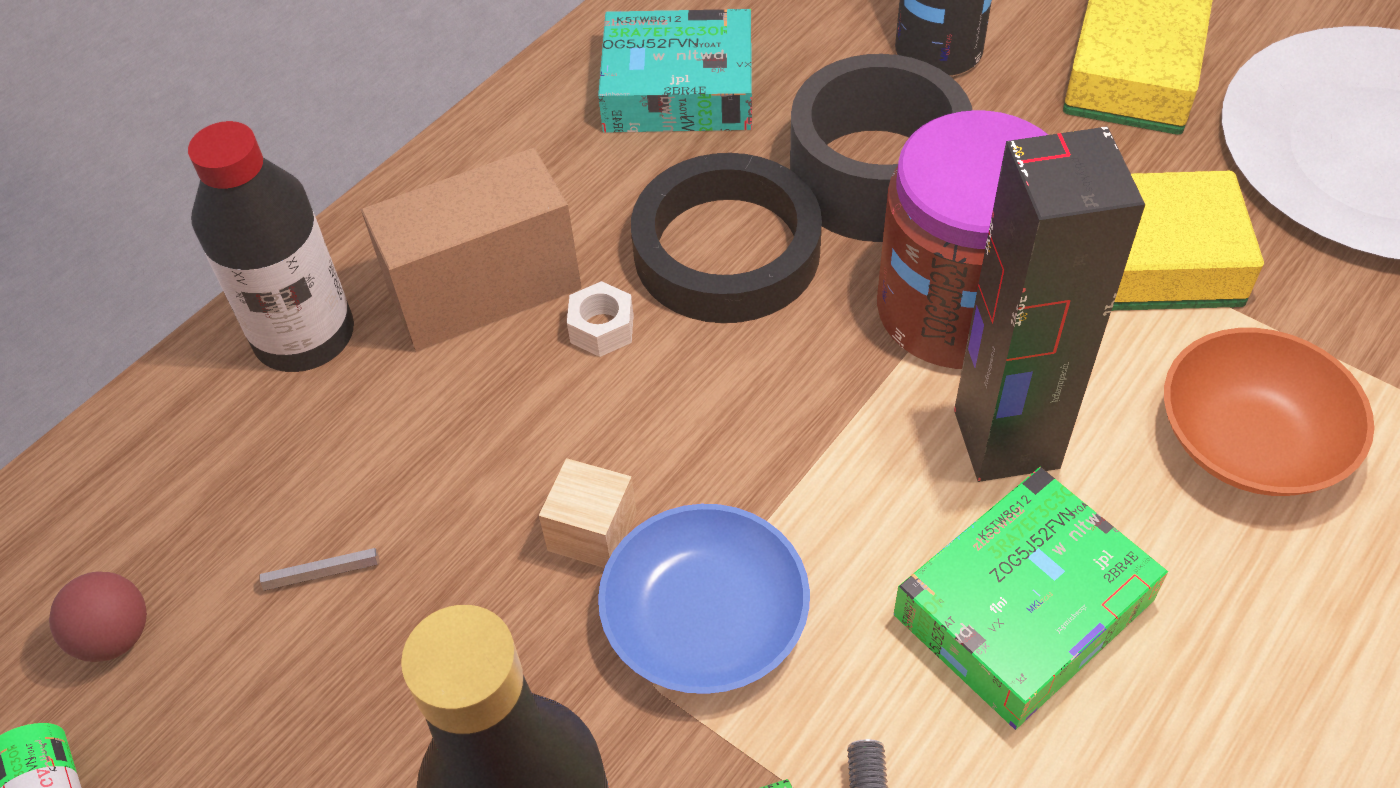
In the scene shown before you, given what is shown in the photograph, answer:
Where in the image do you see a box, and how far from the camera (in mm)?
(1044, 297), 553 mm

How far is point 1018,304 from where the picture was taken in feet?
1.82

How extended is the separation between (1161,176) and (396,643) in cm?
45.5

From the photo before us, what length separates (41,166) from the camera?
2.14 metres

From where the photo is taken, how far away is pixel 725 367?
2.329 ft

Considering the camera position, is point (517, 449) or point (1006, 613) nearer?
point (1006, 613)

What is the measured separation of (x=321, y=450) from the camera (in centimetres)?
68.9

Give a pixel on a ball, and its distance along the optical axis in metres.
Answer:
[97,616], 0.599 metres

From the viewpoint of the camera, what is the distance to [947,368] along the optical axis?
70.4cm

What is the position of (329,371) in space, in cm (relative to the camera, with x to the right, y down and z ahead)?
(-19.2, -1.2, 71.8)

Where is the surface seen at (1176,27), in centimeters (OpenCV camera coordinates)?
(27.4, -21.1, 79.6)

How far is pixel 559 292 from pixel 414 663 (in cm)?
39.1

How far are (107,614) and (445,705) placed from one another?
0.31 metres

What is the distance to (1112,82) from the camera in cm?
78.0

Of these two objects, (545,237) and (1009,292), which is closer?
(1009,292)

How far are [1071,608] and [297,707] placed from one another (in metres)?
0.34

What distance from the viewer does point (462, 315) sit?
71.8 centimetres

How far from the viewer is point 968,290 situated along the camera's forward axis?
2.121 feet

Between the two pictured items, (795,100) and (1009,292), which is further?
(795,100)
